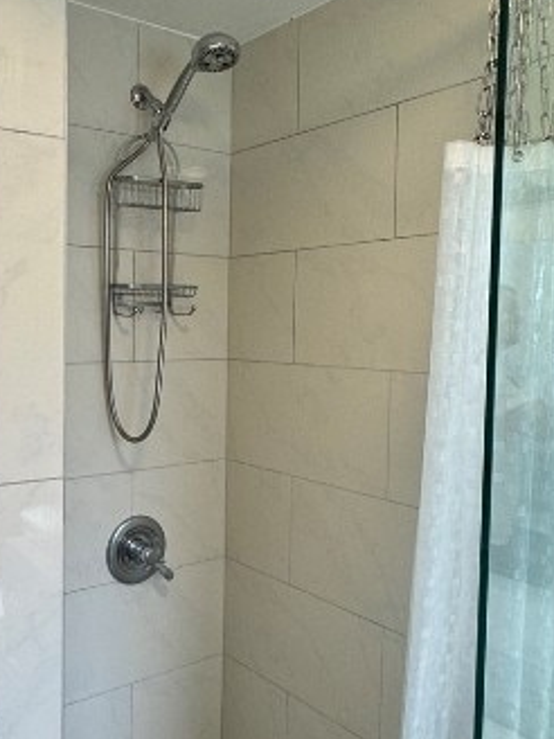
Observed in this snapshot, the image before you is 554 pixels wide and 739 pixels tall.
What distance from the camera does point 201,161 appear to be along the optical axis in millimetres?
1972

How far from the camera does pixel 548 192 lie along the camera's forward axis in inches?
41.2

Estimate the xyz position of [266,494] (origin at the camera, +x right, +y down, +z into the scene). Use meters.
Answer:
(-0.05, 0.37, 1.99)

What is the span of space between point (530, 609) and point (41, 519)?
83 cm

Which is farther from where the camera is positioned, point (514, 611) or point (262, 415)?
point (262, 415)

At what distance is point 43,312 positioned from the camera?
46.3 inches

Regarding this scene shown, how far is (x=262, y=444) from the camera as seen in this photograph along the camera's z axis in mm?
1998

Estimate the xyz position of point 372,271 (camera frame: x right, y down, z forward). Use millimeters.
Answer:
(214, -243, 1716)

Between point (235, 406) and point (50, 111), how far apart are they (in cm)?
112

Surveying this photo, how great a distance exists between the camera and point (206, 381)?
80.1 inches

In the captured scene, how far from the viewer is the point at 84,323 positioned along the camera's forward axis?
172cm

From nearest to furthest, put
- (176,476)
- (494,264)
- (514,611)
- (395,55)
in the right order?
1. (494,264)
2. (514,611)
3. (395,55)
4. (176,476)

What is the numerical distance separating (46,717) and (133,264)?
115 cm

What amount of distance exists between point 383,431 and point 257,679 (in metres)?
0.92

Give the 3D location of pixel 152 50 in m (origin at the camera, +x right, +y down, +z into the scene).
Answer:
(-0.37, -0.91, 1.83)

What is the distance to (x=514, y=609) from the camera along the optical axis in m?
1.05

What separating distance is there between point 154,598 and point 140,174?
4.09 feet

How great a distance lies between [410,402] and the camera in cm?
166

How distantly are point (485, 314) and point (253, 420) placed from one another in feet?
3.03

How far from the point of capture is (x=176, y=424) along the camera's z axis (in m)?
1.97

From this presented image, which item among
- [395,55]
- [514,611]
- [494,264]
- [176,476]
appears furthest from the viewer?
[176,476]

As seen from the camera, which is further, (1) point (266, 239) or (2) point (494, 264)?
(1) point (266, 239)
